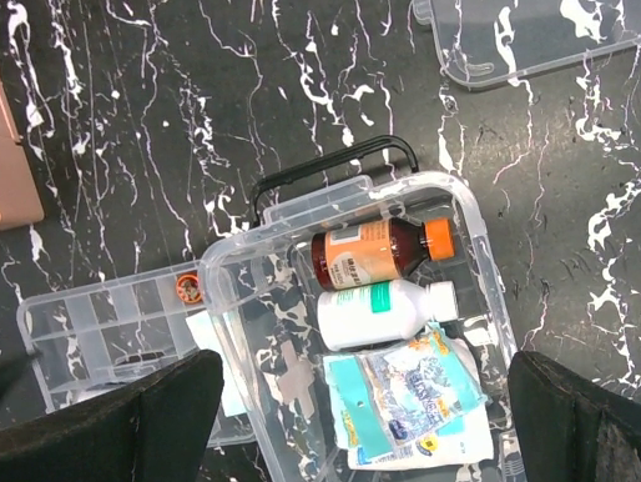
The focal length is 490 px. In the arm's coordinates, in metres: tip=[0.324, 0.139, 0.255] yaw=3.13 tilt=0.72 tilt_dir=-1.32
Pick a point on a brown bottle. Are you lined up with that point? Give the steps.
Brown bottle: at (380, 250)
Spot straight below the gripper: (439, 269)
Gap right in the image ≈ -0.036 m
Gap up in the image ≈ 0.018 m
Image right, in the arm's axes = (cos(yaw), sin(yaw)) = (cos(3.13), sin(3.13)) = (-1.000, 0.012)
Image up, in the arm's axes = (-sin(yaw), cos(yaw)) = (-0.012, -1.000)
Move = gap right × image right + gap up × image up = -0.036 × (-1.000, 0.012) + 0.018 × (-0.012, -1.000) = (0.036, -0.018) m
Goal = tip + move = (0.324, 0.139) + (0.036, -0.018) = (0.360, 0.121) m
Length of the move = √(0.036² + (-0.018)²) = 0.040 m
Lined up (within 0.02 m)? 0.040 ≥ 0.02, so no
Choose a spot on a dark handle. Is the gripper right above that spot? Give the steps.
Dark handle: at (383, 142)
Spot straight below the gripper: (439, 269)
Gap right in the image ≈ -0.043 m
Gap up in the image ≈ 0.094 m
Image right, in the arm's axes = (cos(yaw), sin(yaw)) = (cos(3.13), sin(3.13)) = (-1.000, 0.012)
Image up, in the arm's axes = (-sin(yaw), cos(yaw)) = (-0.012, -1.000)
Move = gap right × image right + gap up × image up = -0.043 × (-1.000, 0.012) + 0.094 × (-0.012, -1.000) = (0.042, -0.095) m
Goal = tip + move = (0.324, 0.139) + (0.042, -0.095) = (0.366, 0.044) m
Length of the move = √(0.042² + (-0.095)²) = 0.104 m
Lined up (within 0.02 m)? 0.104 ≥ 0.02, so no
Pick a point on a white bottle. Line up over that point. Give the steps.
White bottle: at (378, 312)
Spot straight below the gripper: (439, 269)
Gap right in the image ≈ -0.039 m
Gap up in the image ≈ -0.026 m
Image right, in the arm's axes = (cos(yaw), sin(yaw)) = (cos(3.13), sin(3.13)) = (-1.000, 0.012)
Image up, in the arm's axes = (-sin(yaw), cos(yaw)) = (-0.012, -1.000)
Move = gap right × image right + gap up × image up = -0.039 × (-1.000, 0.012) + (-0.026) × (-0.012, -1.000) = (0.039, 0.026) m
Goal = tip + move = (0.324, 0.139) + (0.039, 0.026) = (0.363, 0.165) m
Length of the move = √(0.039² + 0.026²) = 0.047 m
Lined up to begin with (within 0.02 m)? 0.047 ≥ 0.02, so no
